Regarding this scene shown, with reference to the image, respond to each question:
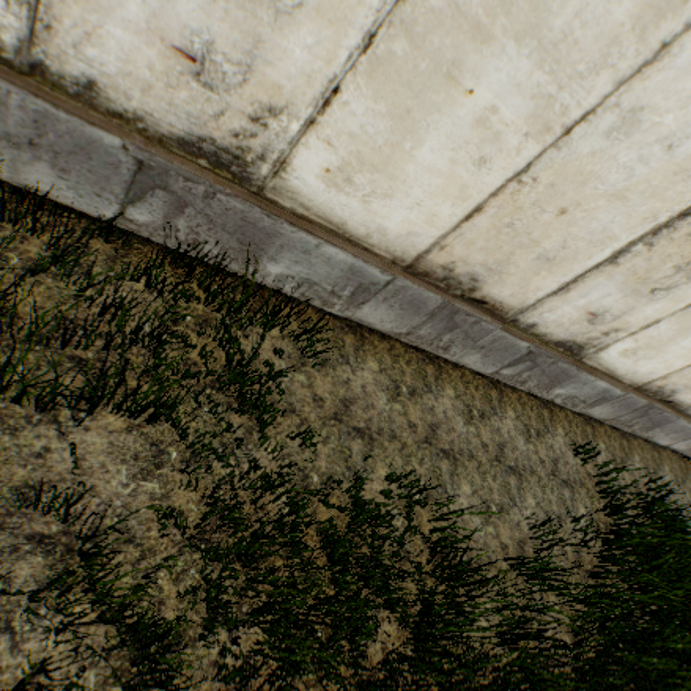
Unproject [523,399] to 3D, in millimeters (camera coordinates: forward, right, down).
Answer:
(5828, 2111, 652)

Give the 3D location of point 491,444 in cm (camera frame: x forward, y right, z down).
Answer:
(501, 150, 103)

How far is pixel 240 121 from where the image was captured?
9.37ft

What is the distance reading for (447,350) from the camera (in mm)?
4793

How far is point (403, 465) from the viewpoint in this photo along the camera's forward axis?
410cm

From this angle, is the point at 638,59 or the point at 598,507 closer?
the point at 638,59

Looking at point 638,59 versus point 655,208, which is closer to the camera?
point 638,59

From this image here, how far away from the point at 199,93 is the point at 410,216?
143 cm

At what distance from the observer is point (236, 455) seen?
10.6 feet

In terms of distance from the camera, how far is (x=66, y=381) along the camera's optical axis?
9.34 feet

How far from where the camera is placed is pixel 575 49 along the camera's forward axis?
2.60 meters

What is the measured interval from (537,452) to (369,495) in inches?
104

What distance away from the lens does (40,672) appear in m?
2.00

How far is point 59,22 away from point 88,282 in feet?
4.02

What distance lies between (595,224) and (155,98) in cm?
287

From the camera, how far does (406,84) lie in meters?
2.72

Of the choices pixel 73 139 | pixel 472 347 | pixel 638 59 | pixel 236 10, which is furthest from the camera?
pixel 472 347

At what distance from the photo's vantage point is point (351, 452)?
12.6 feet

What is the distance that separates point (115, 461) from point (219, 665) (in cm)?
123

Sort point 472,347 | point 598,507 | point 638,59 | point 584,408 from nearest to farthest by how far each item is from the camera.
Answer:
point 638,59
point 472,347
point 598,507
point 584,408

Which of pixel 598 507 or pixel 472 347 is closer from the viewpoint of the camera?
pixel 472 347

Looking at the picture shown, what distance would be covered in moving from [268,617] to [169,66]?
2.95 metres

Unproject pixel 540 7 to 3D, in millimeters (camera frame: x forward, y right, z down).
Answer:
(2446, 900, -1531)
